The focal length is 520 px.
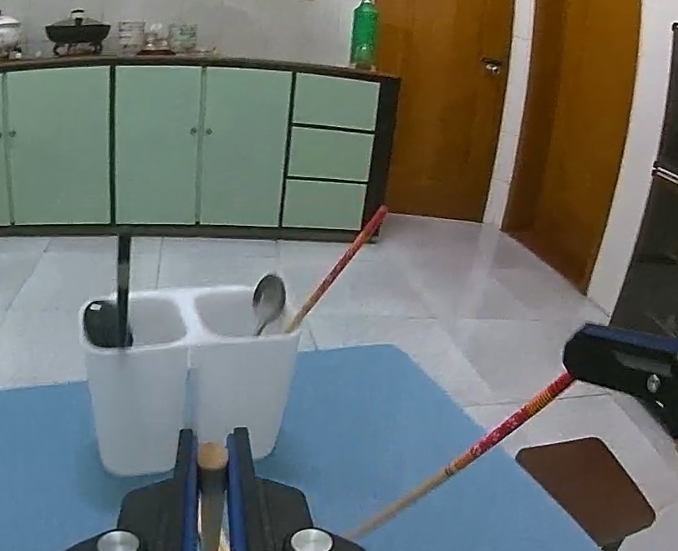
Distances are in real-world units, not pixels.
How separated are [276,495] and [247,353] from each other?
239mm

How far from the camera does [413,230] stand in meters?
2.732

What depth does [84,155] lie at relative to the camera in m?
1.877

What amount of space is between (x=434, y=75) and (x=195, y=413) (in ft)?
8.917

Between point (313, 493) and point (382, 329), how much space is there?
1340 millimetres

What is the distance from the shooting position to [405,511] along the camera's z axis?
0.365m

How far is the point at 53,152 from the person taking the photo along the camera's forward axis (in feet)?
6.006

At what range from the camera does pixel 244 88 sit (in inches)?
76.73

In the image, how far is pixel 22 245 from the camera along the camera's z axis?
1839 millimetres

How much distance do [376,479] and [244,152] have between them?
1.850 meters

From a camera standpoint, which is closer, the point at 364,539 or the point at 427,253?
the point at 364,539

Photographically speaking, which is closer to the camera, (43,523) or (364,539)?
(43,523)

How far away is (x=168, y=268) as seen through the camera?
72.65 inches

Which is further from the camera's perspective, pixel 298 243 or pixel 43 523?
pixel 298 243

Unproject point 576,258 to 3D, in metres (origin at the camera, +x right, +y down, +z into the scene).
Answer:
(1.302, -0.106, 2.573)

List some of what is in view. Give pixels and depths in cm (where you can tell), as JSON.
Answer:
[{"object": "white two-compartment utensil holder", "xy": [190, 379], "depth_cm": 32.1}, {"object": "red-ended chopstick", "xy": [339, 267]}, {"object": "metal spoon", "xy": [267, 303], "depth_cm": 37.8}, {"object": "black ladle", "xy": [110, 320]}]

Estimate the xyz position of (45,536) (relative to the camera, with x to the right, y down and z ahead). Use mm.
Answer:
(-187, 175, 267)

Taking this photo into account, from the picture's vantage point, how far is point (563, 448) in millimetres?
895
